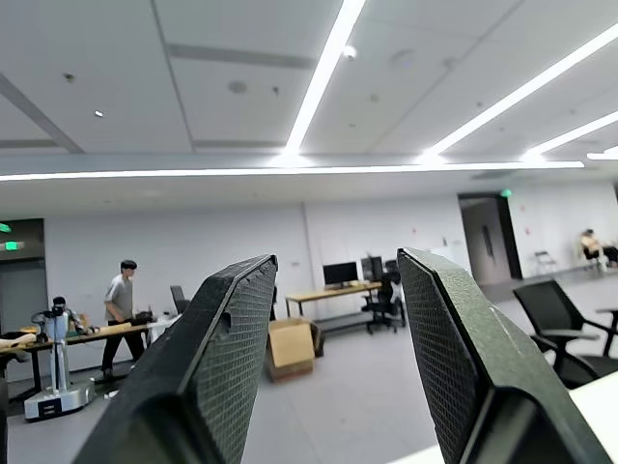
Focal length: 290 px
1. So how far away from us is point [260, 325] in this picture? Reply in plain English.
Relative to the camera, point [260, 325] sits at a depth of 8.4 cm.
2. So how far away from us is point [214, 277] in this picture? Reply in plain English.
Relative to the camera, point [214, 277] sits at a depth of 7.2 cm.
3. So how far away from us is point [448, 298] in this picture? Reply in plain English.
Relative to the camera, point [448, 298] sits at a depth of 6.4 cm.
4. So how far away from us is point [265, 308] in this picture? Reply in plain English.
Relative to the camera, point [265, 308] sits at a depth of 8.9 cm.
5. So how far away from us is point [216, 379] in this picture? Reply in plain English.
Relative to the camera, point [216, 379] sits at a depth of 6.0 cm.
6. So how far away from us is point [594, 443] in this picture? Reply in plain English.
Relative to the camera, point [594, 443] sits at a depth of 4.5 cm.
